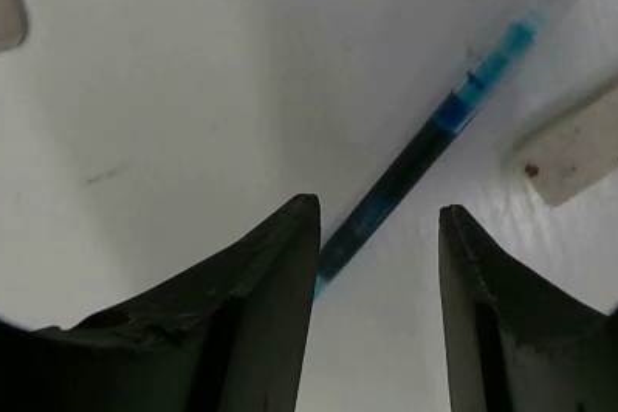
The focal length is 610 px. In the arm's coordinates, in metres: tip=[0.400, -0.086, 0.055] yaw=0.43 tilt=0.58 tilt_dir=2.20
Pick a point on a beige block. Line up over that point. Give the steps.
Beige block: pixel (615, 123)
Going straight down, the gripper lands at: (398, 165)
Gap right in the picture ≈ 0.062 m
Gap up in the picture ≈ 0.017 m
Picture right, in the arm's axes = (cos(yaw), sin(yaw)) = (cos(0.43), sin(0.43)) = (0.909, 0.417)
Picture up, in the arm's axes = (-sin(yaw), cos(yaw)) = (-0.417, 0.909)
Move = gap right · picture right + gap up · picture up = 0.062 · (0.909, 0.417) + 0.017 · (-0.417, 0.909) = (0.049, 0.041) m
New position = tip + move = (0.400, -0.086) + (0.049, 0.041) = (0.449, -0.045) m
Distance to move = √(0.049² + 0.041²) = 0.064 m
Lined up to begin with (within 0.02 m)? 0.064 ≥ 0.02, so no
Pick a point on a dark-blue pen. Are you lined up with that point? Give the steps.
Dark-blue pen: pixel (432, 143)
Going straight down, the gripper lands at: (398, 165)
Gap right in the picture ≈ 0.010 m
Gap up in the picture ≈ 0.007 m
Picture right, in the arm's axes = (cos(yaw), sin(yaw)) = (cos(0.43), sin(0.43)) = (0.909, 0.417)
Picture up, in the arm's axes = (-sin(yaw), cos(yaw)) = (-0.417, 0.909)
Move = gap right · picture right + gap up · picture up = 0.010 · (0.909, 0.417) + 0.007 · (-0.417, 0.909) = (0.006, 0.011) m
New position = tip + move = (0.400, -0.086) + (0.006, 0.011) = (0.406, -0.075) m
Distance to move = √(0.006² + 0.011²) = 0.013 m
Lined up (within 0.02 m)? 0.013 < 0.02, so yes
